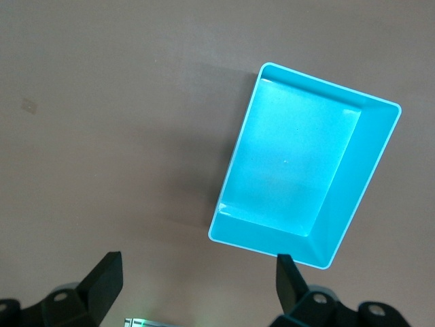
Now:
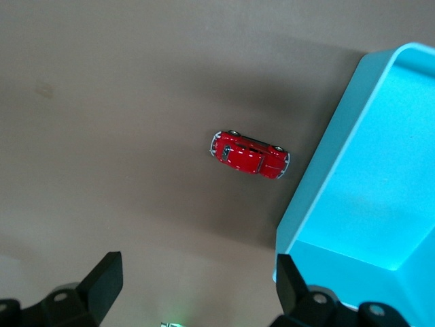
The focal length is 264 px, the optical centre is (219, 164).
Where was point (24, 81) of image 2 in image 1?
[14, 98]
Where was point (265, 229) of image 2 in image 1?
[207, 210]
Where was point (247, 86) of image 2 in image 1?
[184, 99]
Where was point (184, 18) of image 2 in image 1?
[139, 53]
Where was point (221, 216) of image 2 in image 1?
[172, 201]
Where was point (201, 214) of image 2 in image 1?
[156, 200]
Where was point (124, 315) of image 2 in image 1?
hidden
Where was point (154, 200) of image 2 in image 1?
[117, 191]
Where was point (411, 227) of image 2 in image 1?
[311, 198]
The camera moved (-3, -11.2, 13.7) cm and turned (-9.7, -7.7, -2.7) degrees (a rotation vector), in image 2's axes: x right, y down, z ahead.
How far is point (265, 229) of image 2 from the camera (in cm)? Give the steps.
In image 1: (207, 210)
Lens distortion: small
Without the rotation = (207, 210) rotated by (9.7, 7.7, 2.7) degrees = (241, 165)
Disparity in y = 165 - 229 = -64 px
Pixels from centre = 165 - 164 = 1 px
Depth = (focal length × move down - pixels from centre × move ahead) / disparity = (264 × (-11.2) - 1 × 13.7) / (-64) = (-2956.8 - 13.7) / (-64) = -2970.5 / (-64) = 46.4 cm
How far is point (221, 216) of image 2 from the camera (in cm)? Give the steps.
In image 1: (172, 201)
Lens distortion: small
Without the rotation = (172, 201) rotated by (9.7, 7.7, 2.7) degrees = (208, 154)
Disparity in y = 154 - 216 = -62 px
Pixels from centre = 154 - 164 = -10 px
Depth = (focal length × move down - pixels from centre × move ahead) / disparity = (264 × (-11.2) - (-10) × 13.7) / (-62) = (-2956.8 - (-137)) / (-62) = -2819.8 / (-62) = 45.5 cm
